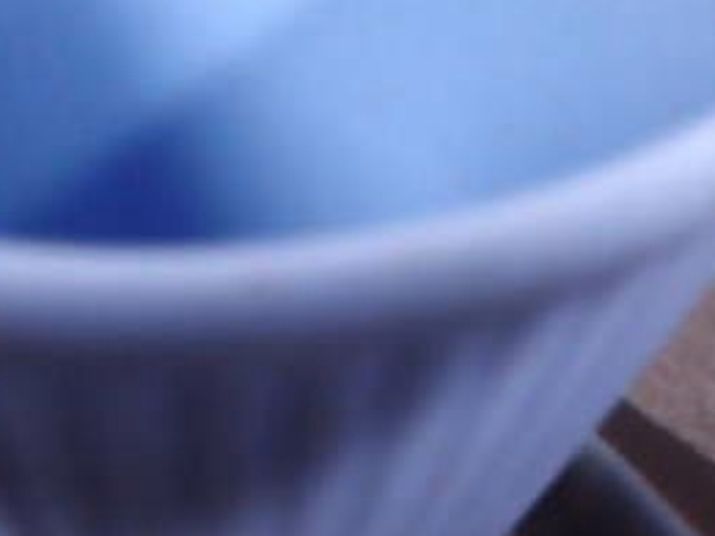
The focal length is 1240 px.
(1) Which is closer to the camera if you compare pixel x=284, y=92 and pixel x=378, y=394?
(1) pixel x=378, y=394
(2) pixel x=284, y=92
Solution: 1
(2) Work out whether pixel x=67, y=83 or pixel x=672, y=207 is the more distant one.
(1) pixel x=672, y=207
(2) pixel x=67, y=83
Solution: 2
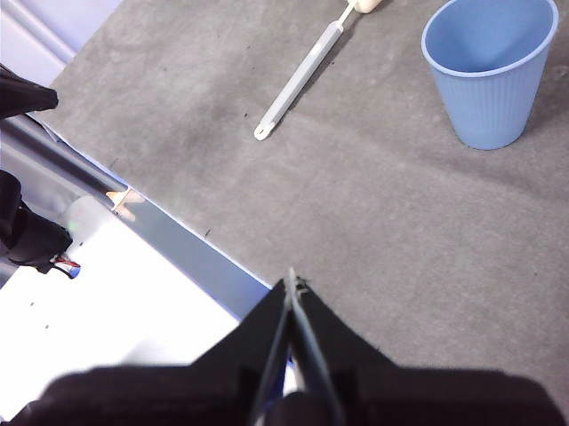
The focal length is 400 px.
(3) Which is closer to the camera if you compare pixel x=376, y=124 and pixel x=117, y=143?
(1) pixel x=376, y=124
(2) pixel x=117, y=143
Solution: 1
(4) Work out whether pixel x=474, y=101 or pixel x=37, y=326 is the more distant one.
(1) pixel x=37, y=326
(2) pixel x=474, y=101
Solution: 1
